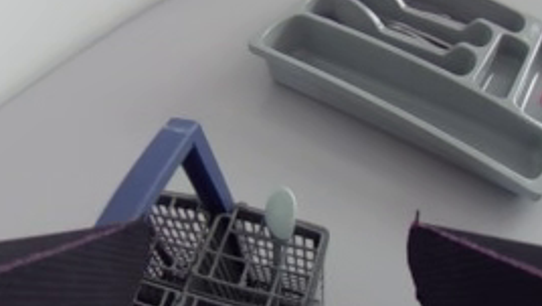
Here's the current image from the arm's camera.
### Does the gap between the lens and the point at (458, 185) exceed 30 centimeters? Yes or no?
yes

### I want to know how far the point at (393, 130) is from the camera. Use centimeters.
Approximately 46.5 centimeters.

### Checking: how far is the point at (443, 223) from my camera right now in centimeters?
Maybe 40.5 centimeters.

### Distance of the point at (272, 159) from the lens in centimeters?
Maybe 47.7 centimeters.

